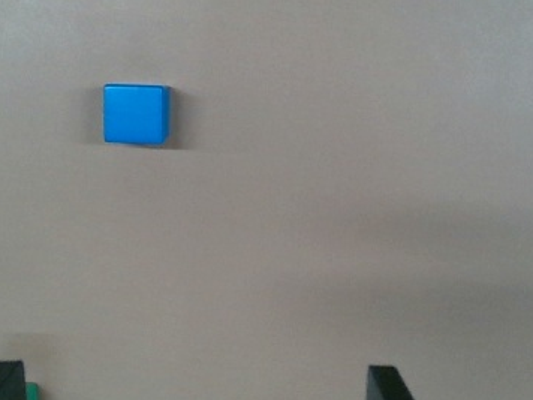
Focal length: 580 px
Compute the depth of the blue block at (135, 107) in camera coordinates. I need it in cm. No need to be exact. 48 centimetres or so.
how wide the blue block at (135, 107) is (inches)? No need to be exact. The blue block at (135, 107): about 2 inches.
